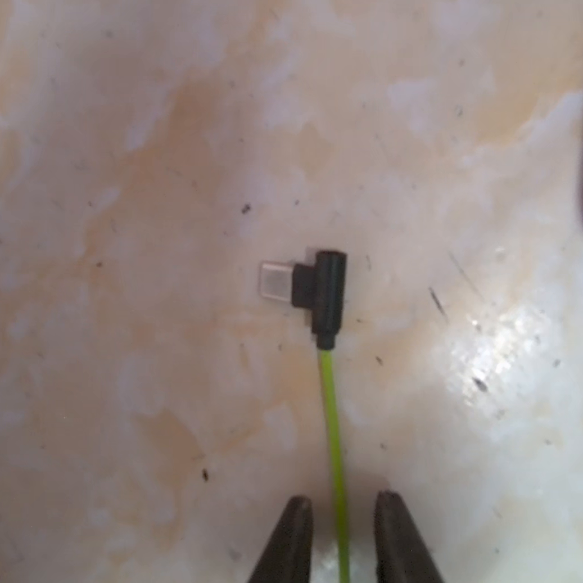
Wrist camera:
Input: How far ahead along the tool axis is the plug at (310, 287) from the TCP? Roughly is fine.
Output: About 0.02 meters.
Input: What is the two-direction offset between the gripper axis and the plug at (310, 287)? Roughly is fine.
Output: Left 0.01 meters, then up 0.05 meters.
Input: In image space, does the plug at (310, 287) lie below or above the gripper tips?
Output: Above.
